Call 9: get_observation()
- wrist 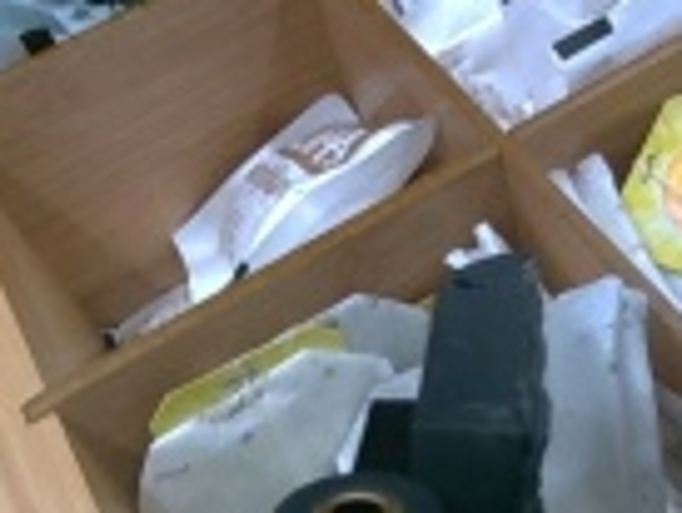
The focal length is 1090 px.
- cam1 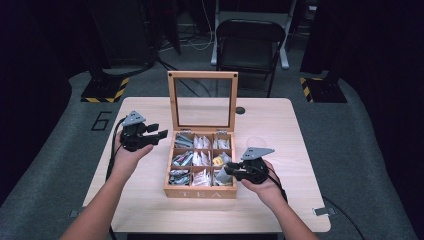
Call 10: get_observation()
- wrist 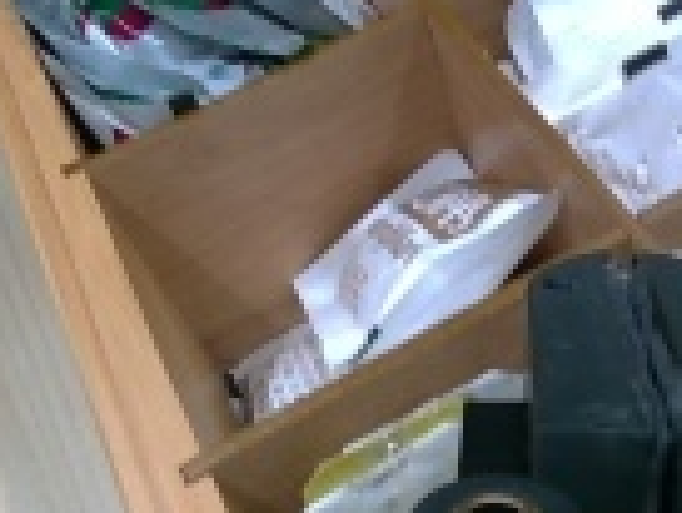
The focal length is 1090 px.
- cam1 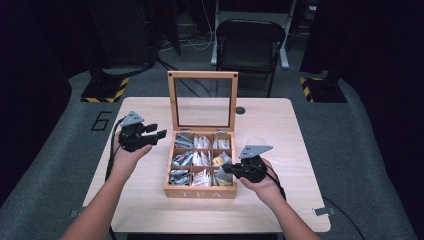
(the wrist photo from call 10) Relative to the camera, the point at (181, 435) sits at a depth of 15.5 centimeters.
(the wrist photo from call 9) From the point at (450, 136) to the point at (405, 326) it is 3.1 centimeters.
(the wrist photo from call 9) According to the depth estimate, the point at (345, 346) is 14.9 centimeters from the camera.
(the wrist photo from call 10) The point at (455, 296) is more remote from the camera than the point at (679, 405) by 9.6 centimeters.
